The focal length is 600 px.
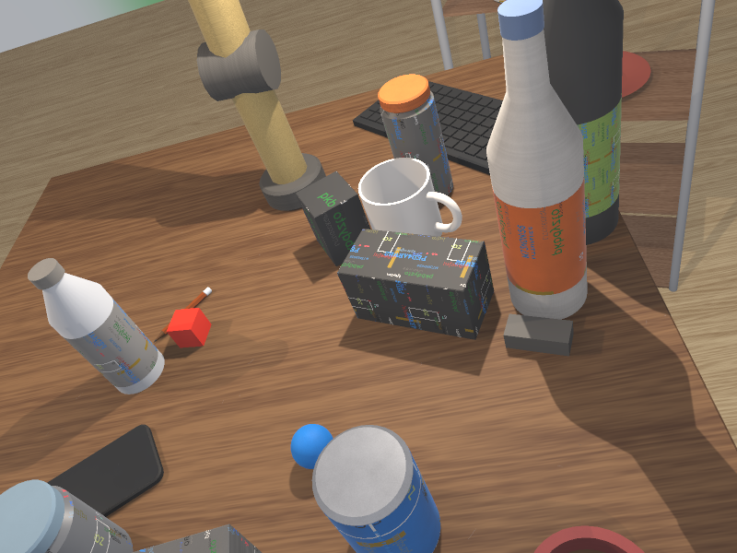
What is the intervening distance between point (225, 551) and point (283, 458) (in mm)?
258

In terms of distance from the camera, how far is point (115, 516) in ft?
1.904

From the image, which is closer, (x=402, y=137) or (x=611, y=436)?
(x=611, y=436)

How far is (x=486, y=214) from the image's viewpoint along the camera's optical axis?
0.723 metres

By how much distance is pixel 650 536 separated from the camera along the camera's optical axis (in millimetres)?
443

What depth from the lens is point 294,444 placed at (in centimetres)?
53.8

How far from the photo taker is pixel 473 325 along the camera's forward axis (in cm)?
59.2

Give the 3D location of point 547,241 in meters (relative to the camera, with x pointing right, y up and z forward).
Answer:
(0.154, 0.030, 0.516)

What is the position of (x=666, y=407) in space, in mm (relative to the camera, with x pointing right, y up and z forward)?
(250, -110, 504)

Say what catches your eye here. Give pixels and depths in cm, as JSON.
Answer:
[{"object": "block", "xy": [539, 335], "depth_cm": 56.3}, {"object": "can", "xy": [376, 492], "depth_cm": 40.7}, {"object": "mug", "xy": [408, 211], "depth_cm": 66.3}]

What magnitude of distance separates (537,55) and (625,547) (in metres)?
0.349

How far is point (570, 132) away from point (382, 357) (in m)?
0.287

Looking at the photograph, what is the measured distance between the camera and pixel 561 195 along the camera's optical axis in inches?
19.05

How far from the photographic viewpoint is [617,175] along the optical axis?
606 millimetres

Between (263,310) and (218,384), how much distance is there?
0.346 ft

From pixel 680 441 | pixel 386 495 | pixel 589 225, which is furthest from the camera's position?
pixel 589 225

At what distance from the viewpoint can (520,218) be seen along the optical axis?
0.506m

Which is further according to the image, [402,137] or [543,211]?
[402,137]
